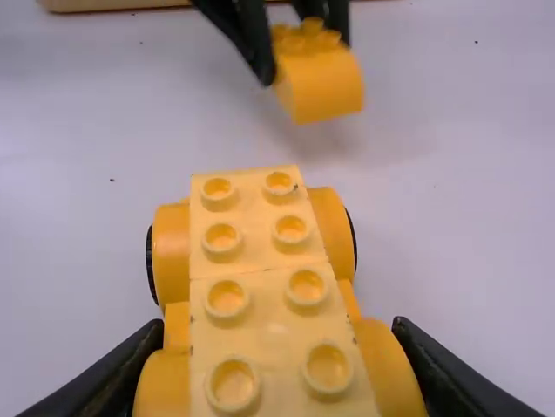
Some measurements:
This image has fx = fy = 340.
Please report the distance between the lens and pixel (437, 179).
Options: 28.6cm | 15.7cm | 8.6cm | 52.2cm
15.7cm
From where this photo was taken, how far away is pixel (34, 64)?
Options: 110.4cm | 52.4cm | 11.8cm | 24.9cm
24.9cm
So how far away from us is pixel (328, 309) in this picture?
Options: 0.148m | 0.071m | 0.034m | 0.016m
0.071m
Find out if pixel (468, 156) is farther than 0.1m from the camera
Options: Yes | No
Yes
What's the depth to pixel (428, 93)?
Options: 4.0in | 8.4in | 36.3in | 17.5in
8.4in
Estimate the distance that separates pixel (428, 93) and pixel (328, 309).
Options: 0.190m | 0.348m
0.190m
